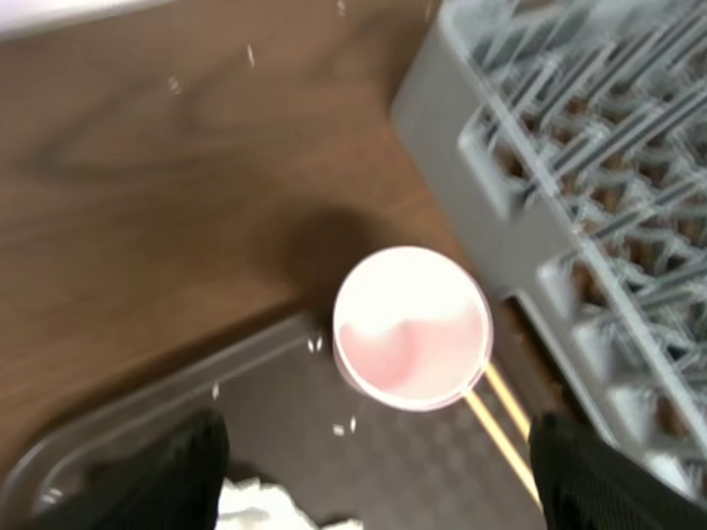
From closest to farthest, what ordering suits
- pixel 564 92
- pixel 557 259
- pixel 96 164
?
pixel 557 259 < pixel 96 164 < pixel 564 92

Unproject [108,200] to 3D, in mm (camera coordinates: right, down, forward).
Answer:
(-154, -40, 311)

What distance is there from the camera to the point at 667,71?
397 millimetres

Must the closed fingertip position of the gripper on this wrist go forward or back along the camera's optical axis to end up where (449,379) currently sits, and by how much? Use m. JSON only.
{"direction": "forward", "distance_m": 0.137}

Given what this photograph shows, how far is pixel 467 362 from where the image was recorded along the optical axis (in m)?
0.230

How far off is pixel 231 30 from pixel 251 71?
0.126ft

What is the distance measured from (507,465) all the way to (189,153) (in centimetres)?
28.9

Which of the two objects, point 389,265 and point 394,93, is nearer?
point 389,265

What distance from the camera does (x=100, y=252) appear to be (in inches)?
11.80

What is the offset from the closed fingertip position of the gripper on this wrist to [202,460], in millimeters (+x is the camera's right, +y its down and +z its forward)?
(-31, 0, -11)

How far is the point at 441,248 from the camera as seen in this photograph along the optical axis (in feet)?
1.103

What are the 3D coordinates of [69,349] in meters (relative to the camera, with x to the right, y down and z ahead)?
(-0.160, 0.048, 0.280)

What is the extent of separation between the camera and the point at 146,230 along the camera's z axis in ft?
1.011

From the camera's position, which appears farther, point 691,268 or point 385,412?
point 691,268

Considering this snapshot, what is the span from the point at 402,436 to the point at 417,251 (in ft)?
0.402

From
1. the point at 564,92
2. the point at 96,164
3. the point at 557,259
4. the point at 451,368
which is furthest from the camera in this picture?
the point at 564,92

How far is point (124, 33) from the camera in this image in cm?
34.9

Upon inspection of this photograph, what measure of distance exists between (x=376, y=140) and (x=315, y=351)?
16.2 centimetres

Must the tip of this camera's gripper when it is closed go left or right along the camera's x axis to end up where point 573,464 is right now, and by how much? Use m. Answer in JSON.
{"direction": "right", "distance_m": 0.031}

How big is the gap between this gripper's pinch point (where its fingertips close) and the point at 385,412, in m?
0.204

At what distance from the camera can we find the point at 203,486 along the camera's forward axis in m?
0.086

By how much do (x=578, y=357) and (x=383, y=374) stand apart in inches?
4.51

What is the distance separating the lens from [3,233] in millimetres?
295

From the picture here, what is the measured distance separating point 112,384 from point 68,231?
99 millimetres

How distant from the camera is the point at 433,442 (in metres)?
0.290

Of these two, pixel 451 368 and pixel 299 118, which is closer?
pixel 451 368

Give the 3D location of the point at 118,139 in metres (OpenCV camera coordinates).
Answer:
(-0.154, -0.083, 0.324)
